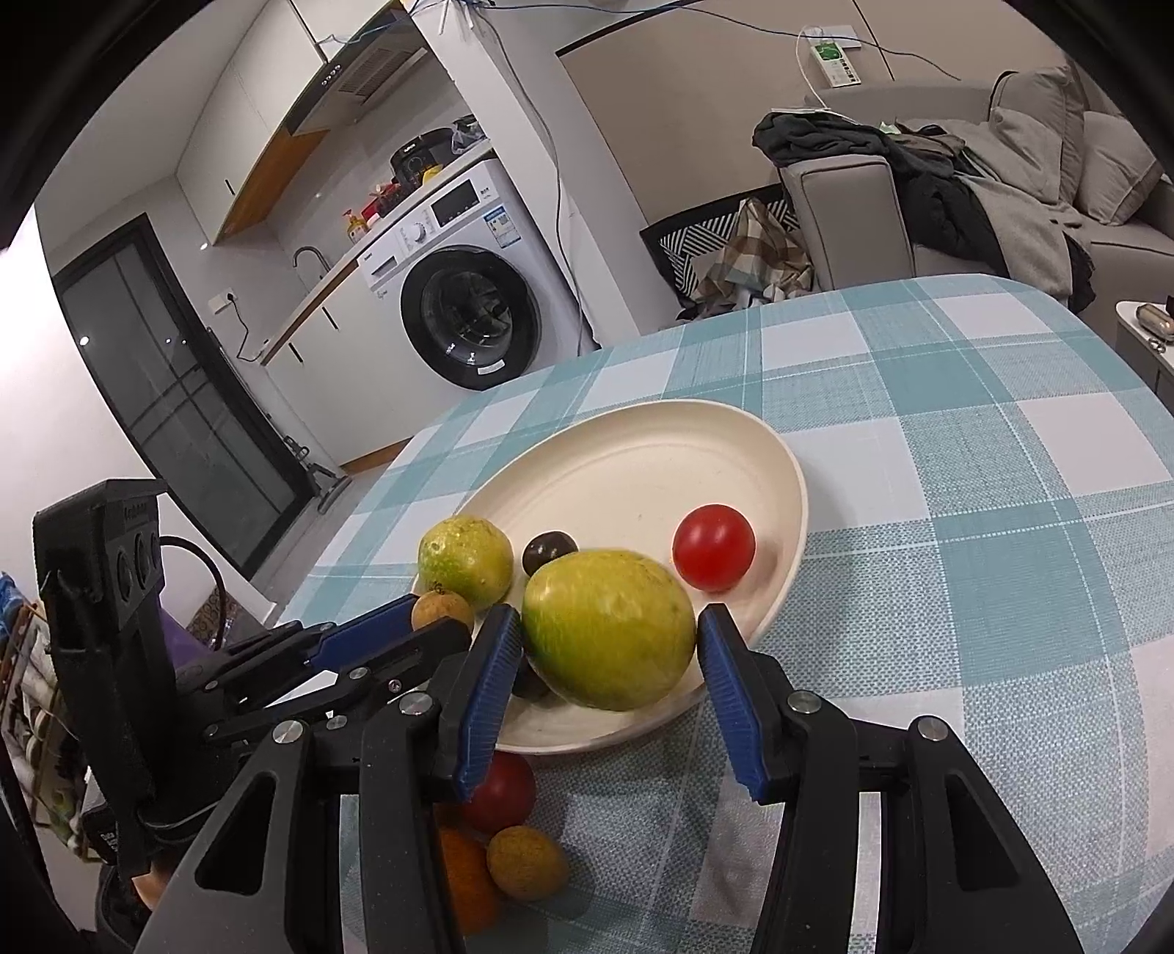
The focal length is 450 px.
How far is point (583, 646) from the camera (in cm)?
10.4
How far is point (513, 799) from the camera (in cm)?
12.2
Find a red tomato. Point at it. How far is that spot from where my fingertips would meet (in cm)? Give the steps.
Where the fingertips would meet: at (612, 631), depth ≈ 12.9 cm
Red tomato: at (714, 546), depth ≈ 15.4 cm
Forward = object depth - fingertip depth = 15.4 - 12.9 = 2.5 cm
Right of the fingertips ≈ 3.6 cm
Down from the fingertips ≈ -2.3 cm
Straight-line distance = √(forward² + right² + down²) = √(2.5² + 3.6² + (-2.3)²) = 4.9 cm
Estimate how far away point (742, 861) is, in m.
0.096
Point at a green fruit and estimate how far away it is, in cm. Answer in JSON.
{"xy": [466, 561], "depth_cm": 19.4}
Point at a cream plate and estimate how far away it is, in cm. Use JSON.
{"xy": [646, 470], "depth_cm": 24.4}
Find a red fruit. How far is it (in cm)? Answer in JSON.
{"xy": [503, 788], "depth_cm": 12.3}
